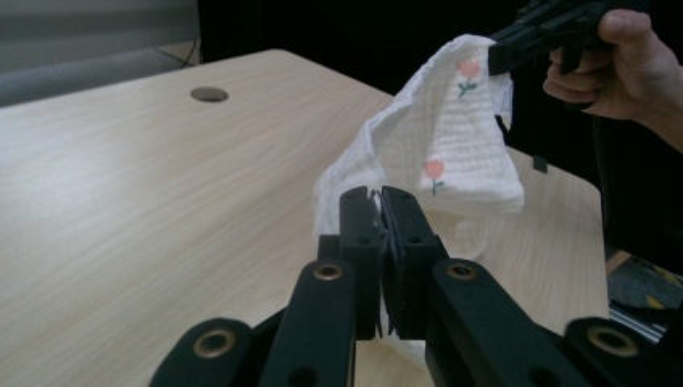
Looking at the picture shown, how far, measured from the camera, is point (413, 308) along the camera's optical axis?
2.92 inches

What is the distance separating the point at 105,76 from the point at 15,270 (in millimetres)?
1397

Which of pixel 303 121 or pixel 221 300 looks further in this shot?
pixel 303 121

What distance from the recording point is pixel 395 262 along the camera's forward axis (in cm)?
8.1

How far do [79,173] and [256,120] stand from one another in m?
0.202

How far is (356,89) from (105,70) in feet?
4.101

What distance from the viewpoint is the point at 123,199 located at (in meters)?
0.300

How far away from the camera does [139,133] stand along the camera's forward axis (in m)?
0.377

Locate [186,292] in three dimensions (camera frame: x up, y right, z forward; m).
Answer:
(-0.070, -0.110, 0.246)

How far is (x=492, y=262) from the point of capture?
0.335 metres

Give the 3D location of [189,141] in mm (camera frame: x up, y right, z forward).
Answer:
(58, -169, 386)

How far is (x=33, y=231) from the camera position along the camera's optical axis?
0.258m

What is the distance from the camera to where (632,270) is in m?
1.458

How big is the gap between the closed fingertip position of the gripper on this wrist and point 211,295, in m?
0.181

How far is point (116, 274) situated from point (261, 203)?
129 mm

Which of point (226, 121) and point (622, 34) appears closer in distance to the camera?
point (622, 34)

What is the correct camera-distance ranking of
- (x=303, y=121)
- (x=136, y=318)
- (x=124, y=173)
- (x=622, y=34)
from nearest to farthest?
(x=136, y=318) < (x=622, y=34) < (x=124, y=173) < (x=303, y=121)

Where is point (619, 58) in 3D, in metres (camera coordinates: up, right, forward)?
(0.111, 0.229, 0.287)

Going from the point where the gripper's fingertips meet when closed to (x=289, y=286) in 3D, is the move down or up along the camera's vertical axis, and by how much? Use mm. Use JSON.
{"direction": "down", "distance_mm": 63}

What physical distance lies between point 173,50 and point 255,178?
1611 mm

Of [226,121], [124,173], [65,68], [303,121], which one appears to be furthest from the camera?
[65,68]

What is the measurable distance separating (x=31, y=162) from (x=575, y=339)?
16.17 inches

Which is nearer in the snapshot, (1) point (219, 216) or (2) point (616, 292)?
(1) point (219, 216)

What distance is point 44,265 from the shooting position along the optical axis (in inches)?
9.44

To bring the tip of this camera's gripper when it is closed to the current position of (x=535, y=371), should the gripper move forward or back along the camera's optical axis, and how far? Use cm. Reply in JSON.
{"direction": "back", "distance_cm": 6.8}

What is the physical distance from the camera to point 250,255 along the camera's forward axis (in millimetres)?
282

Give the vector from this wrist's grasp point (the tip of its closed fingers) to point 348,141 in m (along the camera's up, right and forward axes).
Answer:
(0.076, -0.001, 0.342)
